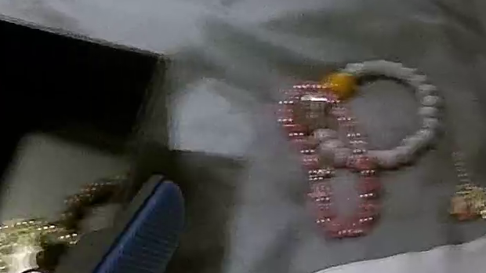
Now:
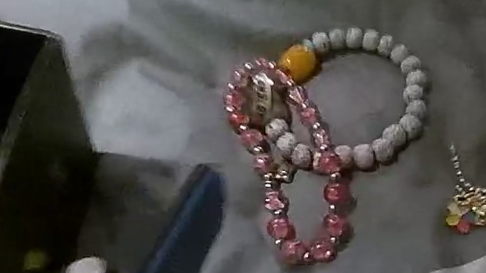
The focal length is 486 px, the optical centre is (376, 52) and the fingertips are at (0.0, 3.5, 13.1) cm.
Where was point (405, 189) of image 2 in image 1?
[420, 185]
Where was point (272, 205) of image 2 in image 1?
[315, 194]
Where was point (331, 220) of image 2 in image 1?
[363, 206]
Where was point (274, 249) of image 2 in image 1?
[317, 226]
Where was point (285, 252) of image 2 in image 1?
[326, 229]
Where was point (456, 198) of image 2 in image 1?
[458, 194]
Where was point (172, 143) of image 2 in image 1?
[237, 144]
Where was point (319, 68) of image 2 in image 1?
[353, 91]
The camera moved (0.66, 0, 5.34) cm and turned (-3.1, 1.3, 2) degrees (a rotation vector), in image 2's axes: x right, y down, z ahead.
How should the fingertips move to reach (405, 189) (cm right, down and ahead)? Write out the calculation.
Same point in image 1: (420, 185)
Lens distortion: small
Corrected for the turn = (420, 185) rotated by (3.1, -1.3, -2) degrees = (412, 156)
Shift in y = 156 - 189 = -33 px
Pixels from centre = 156 - 52 = 104 px
Depth = (focal length · move down - pixels from centre · move ahead) / shift = (486 · 0 - 104 · 5.34) / (-33) = (0 - 555.36) / (-33) = -555.36 / (-33) = 16.8 cm
Right of the camera ≈ 1.0 cm
Down from the camera ≈ 4.9 cm
Offset = (right, down, depth) - fingertips = (1.0, 4.9, 16.8) - (0.0, 3.5, 13.1) = (1.0, 1.4, 3.7) cm
Between the fingers? no
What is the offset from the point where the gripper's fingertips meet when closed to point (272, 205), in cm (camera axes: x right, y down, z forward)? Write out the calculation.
Same point in image 1: (315, 194)
Lens distortion: too large to triangulate
Depth ≈ 15.6 cm
Right of the camera ≈ -3.5 cm
Down from the camera ≈ 5.2 cm
Offset = (right, down, depth) - fingertips = (-3.5, 5.2, 15.6) - (0.0, 3.5, 13.1) = (-3.5, 1.7, 2.5) cm
Between the fingers? no
